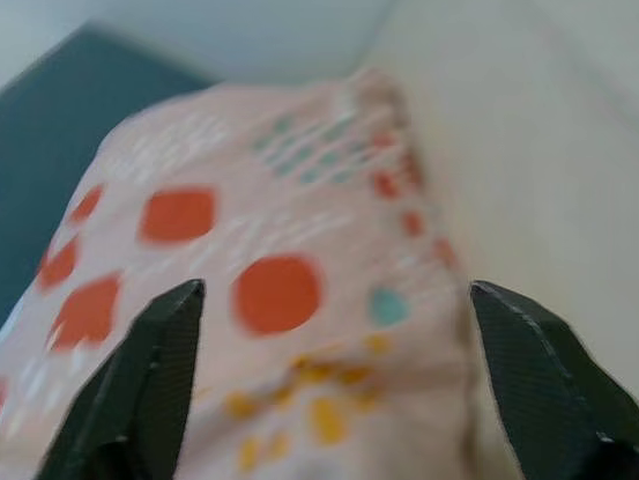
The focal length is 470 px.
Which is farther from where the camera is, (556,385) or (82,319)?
(82,319)

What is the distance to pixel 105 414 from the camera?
0.226 feet

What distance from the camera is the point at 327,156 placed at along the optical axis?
420mm

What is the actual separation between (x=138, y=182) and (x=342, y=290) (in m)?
0.236

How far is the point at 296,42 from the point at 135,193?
553mm

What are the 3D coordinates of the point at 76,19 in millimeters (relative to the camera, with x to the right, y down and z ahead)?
(-437, -398, 806)

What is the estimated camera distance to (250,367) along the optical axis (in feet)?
0.823

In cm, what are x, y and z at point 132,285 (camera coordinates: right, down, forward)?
(-13.1, 3.1, 31.9)

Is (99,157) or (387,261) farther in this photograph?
(99,157)

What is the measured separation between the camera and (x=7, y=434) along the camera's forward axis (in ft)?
0.859

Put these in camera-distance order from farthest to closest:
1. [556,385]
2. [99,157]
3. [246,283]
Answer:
[99,157], [246,283], [556,385]

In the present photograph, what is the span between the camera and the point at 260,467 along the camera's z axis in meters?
0.214

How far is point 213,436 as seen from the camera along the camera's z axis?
227mm

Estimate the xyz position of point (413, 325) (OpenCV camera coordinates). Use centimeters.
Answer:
(5.7, 5.2, 28.9)

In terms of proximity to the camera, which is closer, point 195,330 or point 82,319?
point 195,330

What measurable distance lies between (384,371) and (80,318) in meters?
0.206

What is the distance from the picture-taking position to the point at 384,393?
0.253 metres

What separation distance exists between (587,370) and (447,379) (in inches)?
7.97

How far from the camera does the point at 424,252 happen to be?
341mm

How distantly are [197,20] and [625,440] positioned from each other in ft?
2.956

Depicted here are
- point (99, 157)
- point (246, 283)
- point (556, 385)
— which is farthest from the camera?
point (99, 157)

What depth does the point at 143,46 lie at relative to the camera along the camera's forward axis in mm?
833

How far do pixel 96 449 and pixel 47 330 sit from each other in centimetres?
29.7
